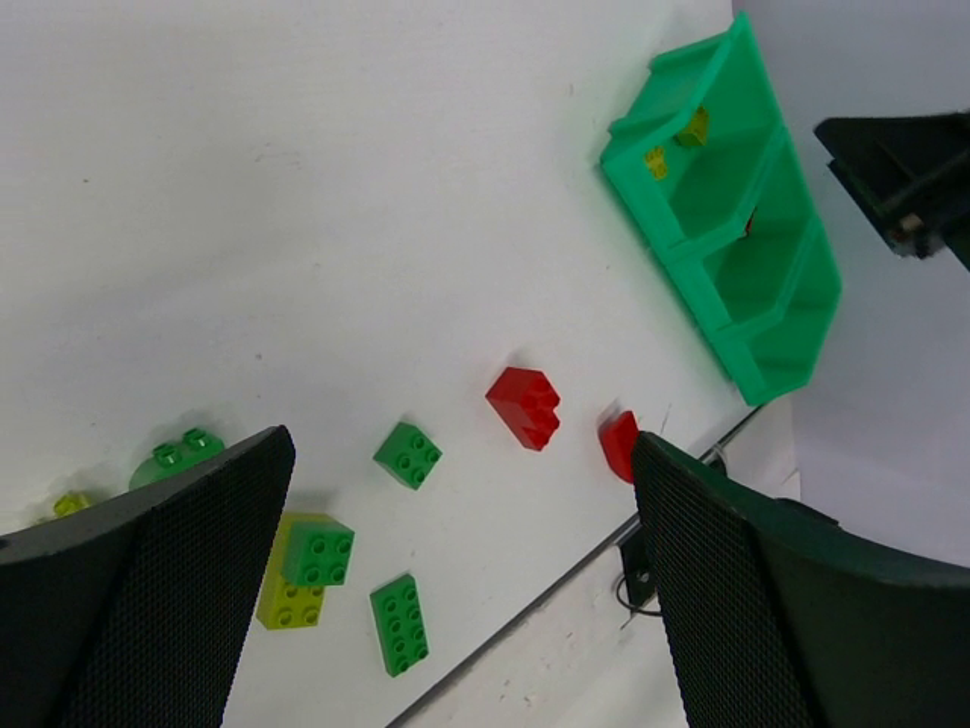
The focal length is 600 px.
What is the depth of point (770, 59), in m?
0.658
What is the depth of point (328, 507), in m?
0.372
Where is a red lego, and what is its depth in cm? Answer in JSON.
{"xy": [523, 398], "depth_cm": 42.7}
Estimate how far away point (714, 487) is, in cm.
10.4
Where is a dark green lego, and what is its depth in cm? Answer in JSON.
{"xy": [396, 602], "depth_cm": 40.3}
